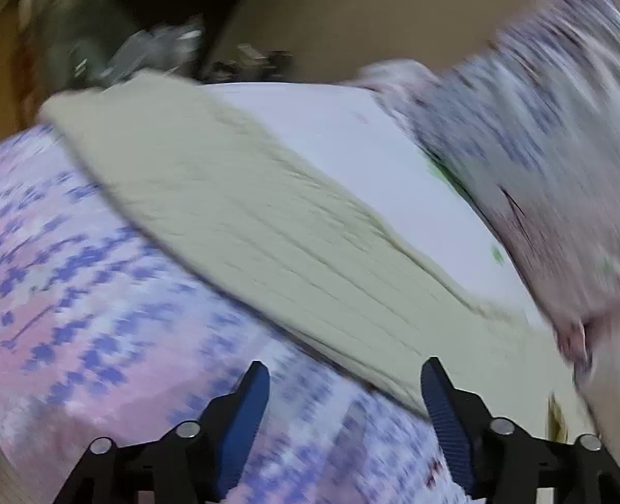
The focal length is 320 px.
Which one's nearer, point x=577, y=371 or point x=567, y=430? Return JSON.
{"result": "point x=567, y=430"}
From where this photo was taken, how far away is point x=497, y=199 in inches? Return JSON.
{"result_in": 13.0}
What's the depth of point x=365, y=442 in this frame in inches? Return JSON.
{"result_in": 5.3}
